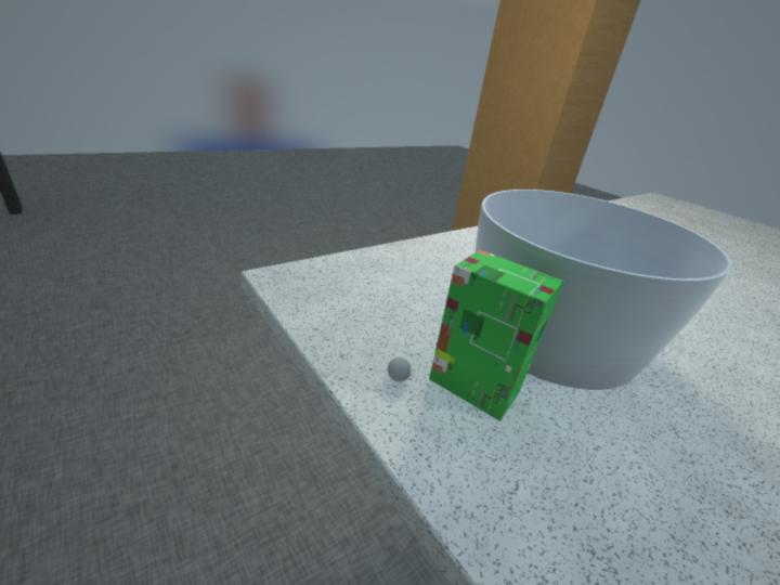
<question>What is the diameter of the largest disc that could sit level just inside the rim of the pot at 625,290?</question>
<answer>25.0 cm</answer>
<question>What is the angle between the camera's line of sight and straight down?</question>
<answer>59°</answer>
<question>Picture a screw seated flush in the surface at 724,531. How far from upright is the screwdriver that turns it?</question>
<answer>0°</answer>
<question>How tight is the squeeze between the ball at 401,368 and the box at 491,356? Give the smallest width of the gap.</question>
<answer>2.1 cm</answer>
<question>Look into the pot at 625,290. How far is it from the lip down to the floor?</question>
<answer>14.9 cm</answer>
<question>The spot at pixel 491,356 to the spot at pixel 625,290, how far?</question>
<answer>13.0 cm</answer>
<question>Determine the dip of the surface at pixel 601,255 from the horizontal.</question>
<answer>82°</answer>
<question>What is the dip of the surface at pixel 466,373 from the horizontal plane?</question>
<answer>90°</answer>
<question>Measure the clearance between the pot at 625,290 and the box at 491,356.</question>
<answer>1.7 cm</answer>
